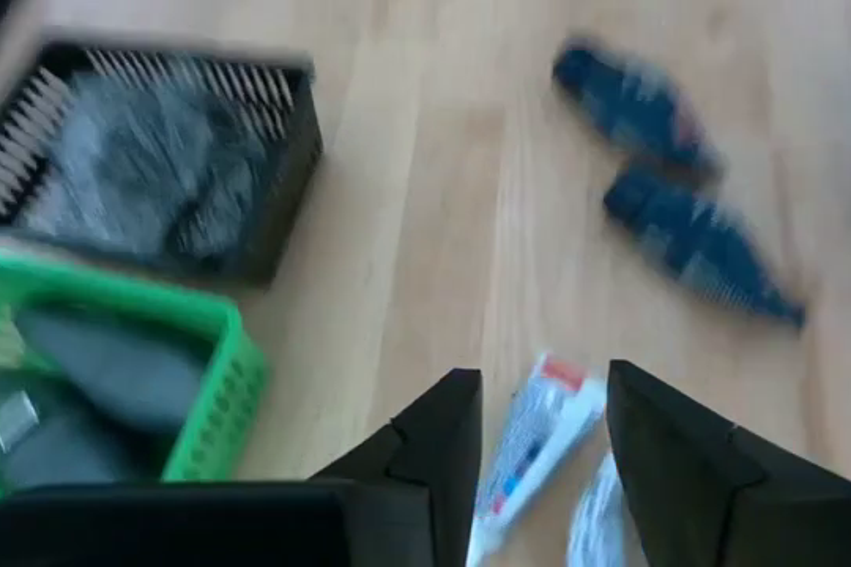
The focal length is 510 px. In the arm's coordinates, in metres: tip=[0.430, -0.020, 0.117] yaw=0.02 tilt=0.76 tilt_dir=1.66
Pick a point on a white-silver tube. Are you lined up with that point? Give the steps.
White-silver tube: pixel (528, 444)
Going straight down, the gripper lands at: (538, 438)
Offset right in the picture: about -0.004 m
Offset up in the picture: about -0.002 m
Picture right, in the arm's axes = (cos(yaw), sin(yaw)) = (cos(0.02), sin(0.02)) = (1.000, 0.020)
Picture up, in the arm's axes = (-sin(yaw), cos(yaw)) = (-0.020, 1.000)
Move = offset right * picture right + offset up * picture up = -0.004 * (1.000, 0.020) + (-0.002) * (-0.020, 1.000) = (-0.004, -0.002) m
Target = tip + move = (0.430, -0.020) + (-0.004, -0.002) = (0.426, -0.022) m
Length of the move = sqrt((-0.004)^2 + (-0.002)^2) = 0.004 m
Lined up (within 0.02 m)? 0.004 < 0.02, so yes
